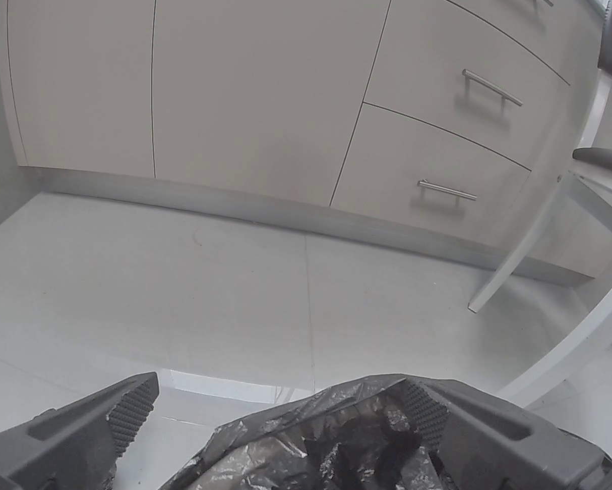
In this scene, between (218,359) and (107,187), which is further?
(107,187)

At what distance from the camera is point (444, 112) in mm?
434

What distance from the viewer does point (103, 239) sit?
456mm

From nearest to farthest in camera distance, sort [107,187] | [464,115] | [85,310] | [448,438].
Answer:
[448,438] < [85,310] < [464,115] < [107,187]

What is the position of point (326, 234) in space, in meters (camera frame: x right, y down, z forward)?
(0.054, -0.028, 0.675)

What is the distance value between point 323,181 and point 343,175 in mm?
40

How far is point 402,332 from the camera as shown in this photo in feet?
1.578

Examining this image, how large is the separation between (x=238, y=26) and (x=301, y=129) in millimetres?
206

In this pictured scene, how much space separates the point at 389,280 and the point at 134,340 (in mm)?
528

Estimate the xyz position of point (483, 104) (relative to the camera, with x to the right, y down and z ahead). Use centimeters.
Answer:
(34.7, -26.7, 42.1)

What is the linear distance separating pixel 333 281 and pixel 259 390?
0.279 m

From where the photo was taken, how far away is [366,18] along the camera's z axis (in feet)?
1.106

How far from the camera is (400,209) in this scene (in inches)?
22.26

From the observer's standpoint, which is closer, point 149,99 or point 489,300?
point 149,99

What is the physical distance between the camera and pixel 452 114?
1.432ft

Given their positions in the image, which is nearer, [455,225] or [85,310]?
[85,310]

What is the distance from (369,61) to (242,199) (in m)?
0.388

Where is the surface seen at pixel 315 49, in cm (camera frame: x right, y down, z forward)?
(2.3, -31.7, 36.7)

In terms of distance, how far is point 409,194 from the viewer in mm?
541

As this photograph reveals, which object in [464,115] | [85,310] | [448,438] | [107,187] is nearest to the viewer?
[448,438]

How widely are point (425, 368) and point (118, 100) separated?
75.0 cm

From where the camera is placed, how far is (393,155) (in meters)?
0.487

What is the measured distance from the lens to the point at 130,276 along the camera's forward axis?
16.13 inches
